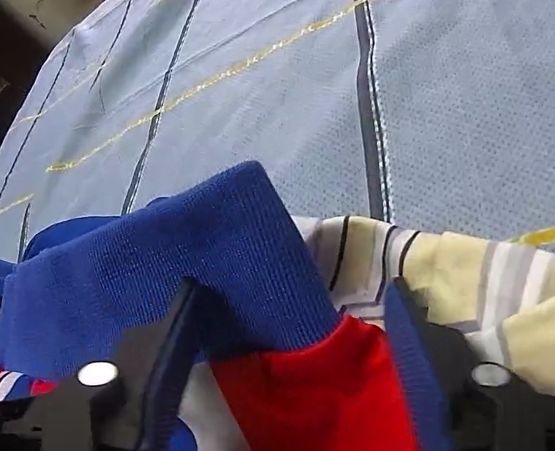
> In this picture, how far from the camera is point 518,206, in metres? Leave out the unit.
0.126
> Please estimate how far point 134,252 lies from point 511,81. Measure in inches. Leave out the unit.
5.6
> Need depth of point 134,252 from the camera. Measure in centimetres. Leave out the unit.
13.1
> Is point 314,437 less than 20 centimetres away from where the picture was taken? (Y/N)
Y
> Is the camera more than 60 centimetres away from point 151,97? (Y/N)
N
